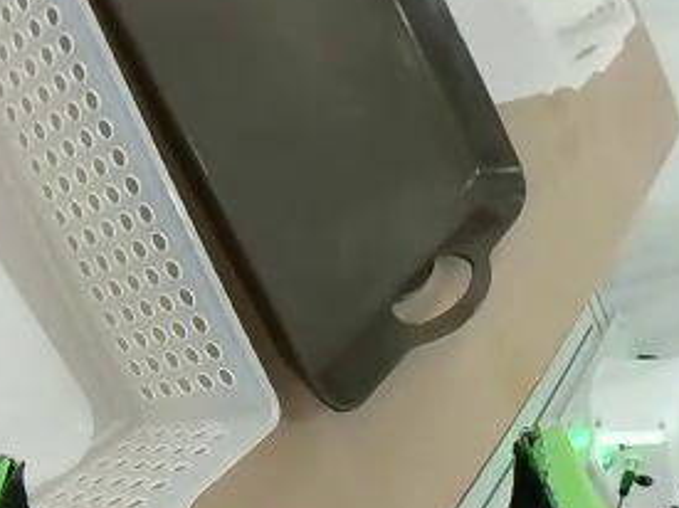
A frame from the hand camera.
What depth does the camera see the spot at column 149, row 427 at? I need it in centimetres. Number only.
37.1
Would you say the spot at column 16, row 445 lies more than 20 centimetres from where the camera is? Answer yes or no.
Yes
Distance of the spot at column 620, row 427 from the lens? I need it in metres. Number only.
0.975
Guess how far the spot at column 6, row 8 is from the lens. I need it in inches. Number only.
12.8
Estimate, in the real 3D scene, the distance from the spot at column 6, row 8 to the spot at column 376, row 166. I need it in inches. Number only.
10.8
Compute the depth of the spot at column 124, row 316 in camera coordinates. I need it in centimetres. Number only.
35.7
